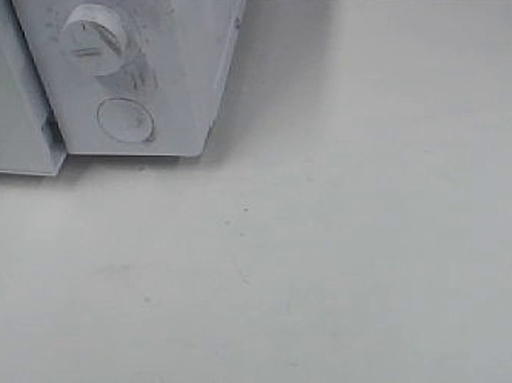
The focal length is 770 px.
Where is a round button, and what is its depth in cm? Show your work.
Pixel: (123, 117)
Opposite edges: (99, 120), (152, 120)
Size in pixels = 152 - 99 = 53 px
Actual size ~ 3.5 cm
Depth = focal length * actual size / size in pixels = 770 * 3.5 / 53 = 50.8 cm
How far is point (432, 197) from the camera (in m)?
0.521
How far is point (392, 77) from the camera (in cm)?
61.1
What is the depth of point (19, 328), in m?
0.451
